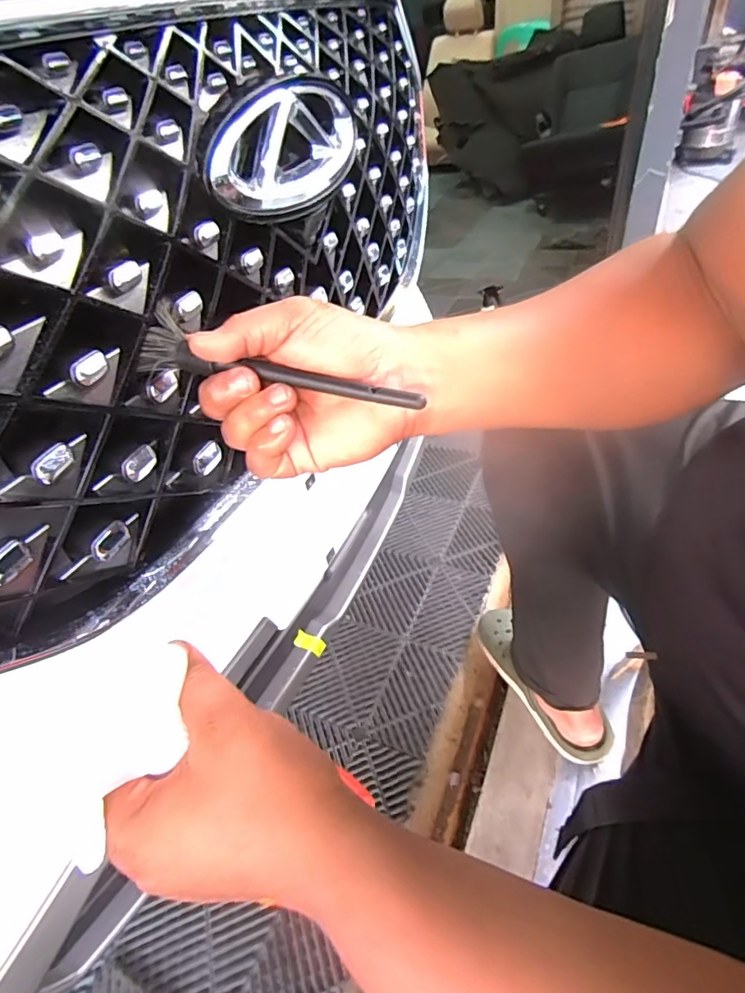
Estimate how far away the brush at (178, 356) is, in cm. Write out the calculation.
Edges: (138, 359), (425, 399)
Physical size across the line of sight ≈ 17.5 cm
Size in pixels = √((425 − 138)² + (399 − 359)²) = 290 px
Focal length ≈ 510 px
Distance = focal length × physical size ÷ size in pixels = 510 × 17.5 ÷ 290 = 30.8 cm
